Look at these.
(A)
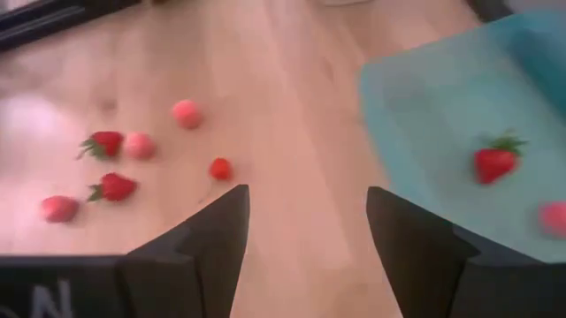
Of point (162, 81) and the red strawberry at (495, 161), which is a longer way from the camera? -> Point (162, 81).
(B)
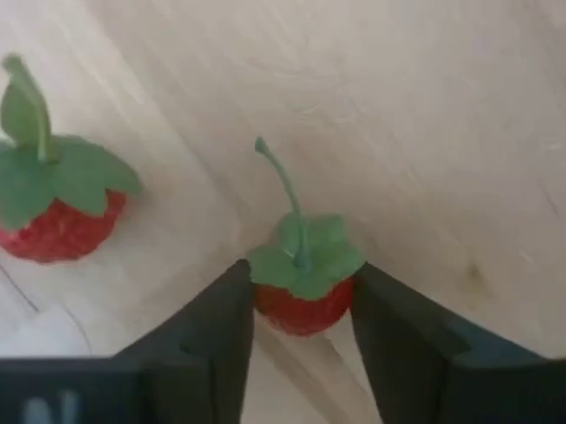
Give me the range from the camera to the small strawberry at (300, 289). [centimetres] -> About 9.2 cm.
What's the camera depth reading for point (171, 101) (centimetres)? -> About 10.0 cm.
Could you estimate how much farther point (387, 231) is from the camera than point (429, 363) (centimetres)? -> About 4.3 cm.
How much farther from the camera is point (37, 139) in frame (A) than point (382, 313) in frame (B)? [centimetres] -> 32.4 cm.
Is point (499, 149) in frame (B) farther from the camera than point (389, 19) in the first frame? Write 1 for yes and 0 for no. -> 0
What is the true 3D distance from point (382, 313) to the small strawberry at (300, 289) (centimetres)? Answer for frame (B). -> About 2.1 cm.
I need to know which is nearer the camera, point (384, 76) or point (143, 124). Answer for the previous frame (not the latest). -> Point (384, 76).
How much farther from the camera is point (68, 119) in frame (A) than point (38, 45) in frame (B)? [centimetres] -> 31.1 cm.
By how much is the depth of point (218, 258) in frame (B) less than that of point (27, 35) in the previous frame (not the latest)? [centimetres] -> 38.5 cm.
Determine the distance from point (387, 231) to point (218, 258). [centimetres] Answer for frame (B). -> About 4.7 cm.
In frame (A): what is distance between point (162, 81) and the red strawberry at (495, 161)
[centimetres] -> About 40.7 cm.
